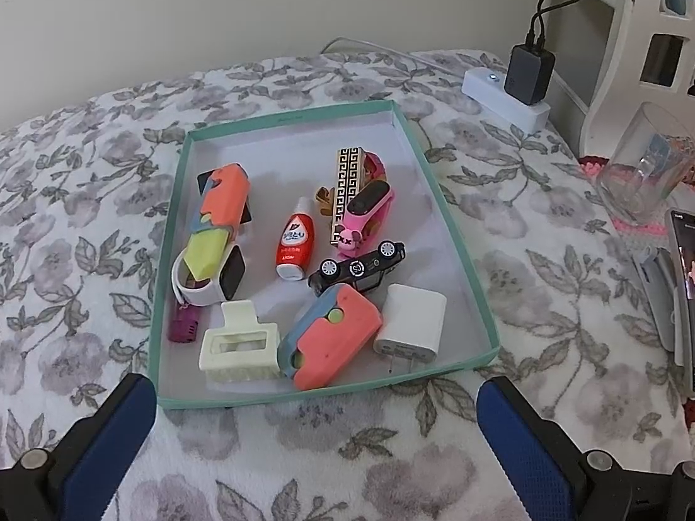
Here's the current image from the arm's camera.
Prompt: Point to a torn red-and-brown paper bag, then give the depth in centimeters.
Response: Can't see any torn red-and-brown paper bag

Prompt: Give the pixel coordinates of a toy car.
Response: (x=357, y=268)

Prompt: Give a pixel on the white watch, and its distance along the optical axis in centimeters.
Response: (x=209, y=288), 26.5 cm

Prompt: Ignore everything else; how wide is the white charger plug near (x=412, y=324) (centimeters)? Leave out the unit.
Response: 4.0

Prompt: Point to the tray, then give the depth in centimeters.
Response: (x=458, y=235), 27.4 cm

